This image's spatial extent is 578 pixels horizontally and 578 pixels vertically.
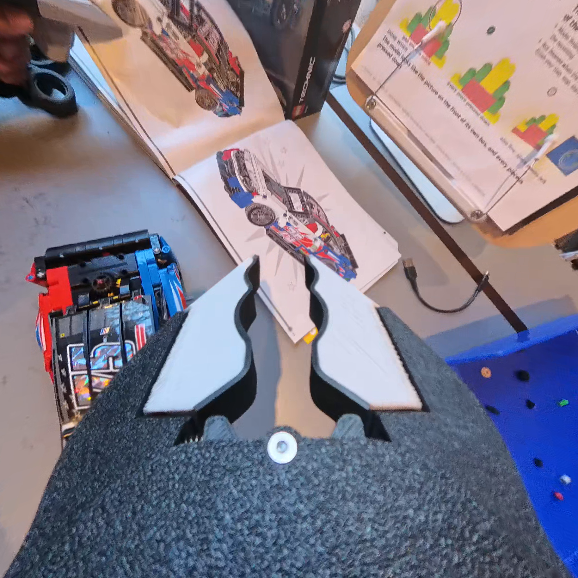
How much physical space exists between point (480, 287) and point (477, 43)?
28.6cm

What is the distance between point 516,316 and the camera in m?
0.376

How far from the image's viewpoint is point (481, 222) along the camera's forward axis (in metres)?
0.321

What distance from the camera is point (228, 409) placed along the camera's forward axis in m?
0.069

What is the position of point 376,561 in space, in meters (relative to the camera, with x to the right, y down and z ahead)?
(0.013, 0.041, 0.039)

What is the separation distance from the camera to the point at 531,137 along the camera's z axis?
10.70 inches

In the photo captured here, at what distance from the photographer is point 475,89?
279 mm

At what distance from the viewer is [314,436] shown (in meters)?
0.288

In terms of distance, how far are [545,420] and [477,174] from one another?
325 millimetres

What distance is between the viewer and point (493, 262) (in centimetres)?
39.4

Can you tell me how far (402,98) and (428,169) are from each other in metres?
0.093

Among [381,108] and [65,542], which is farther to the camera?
[381,108]

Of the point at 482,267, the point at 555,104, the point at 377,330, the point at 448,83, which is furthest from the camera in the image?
the point at 482,267

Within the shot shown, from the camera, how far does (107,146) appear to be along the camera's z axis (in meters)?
0.314

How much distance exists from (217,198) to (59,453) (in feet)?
0.963

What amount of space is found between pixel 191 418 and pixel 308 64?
394mm

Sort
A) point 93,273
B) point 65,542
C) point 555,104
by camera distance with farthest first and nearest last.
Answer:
1. point 555,104
2. point 93,273
3. point 65,542

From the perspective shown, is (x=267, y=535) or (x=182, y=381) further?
(x=182, y=381)

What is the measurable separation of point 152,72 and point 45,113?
0.502ft

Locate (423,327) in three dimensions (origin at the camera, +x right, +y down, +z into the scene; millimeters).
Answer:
(176, 51, 340)

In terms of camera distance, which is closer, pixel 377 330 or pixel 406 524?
pixel 406 524

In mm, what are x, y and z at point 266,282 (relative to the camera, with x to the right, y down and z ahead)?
(-28, -8, 306)

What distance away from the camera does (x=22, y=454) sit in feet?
0.735
